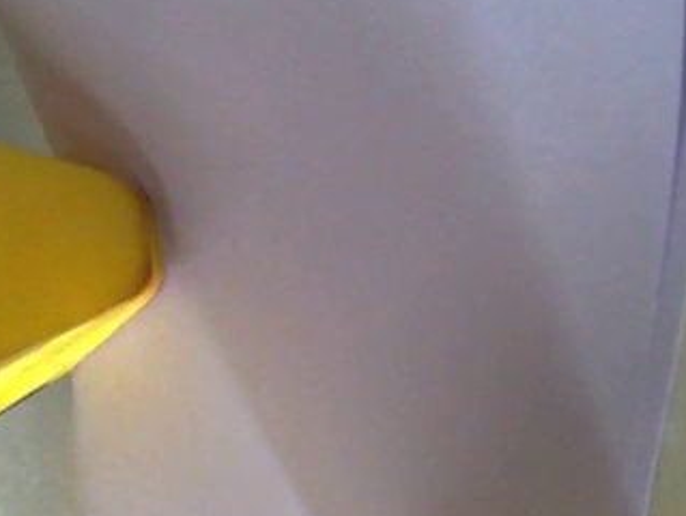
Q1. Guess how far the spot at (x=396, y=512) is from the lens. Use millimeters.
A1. That's 90 mm.

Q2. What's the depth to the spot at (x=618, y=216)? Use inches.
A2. I'd say 2.6 in.

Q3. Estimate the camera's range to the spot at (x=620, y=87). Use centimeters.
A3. It's about 6.5 cm away.

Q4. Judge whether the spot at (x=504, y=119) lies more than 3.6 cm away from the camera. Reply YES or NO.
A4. YES

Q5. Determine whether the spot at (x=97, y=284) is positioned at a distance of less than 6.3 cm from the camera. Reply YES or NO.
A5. NO

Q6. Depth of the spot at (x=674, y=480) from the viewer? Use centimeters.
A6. 6.5 cm, roughly.

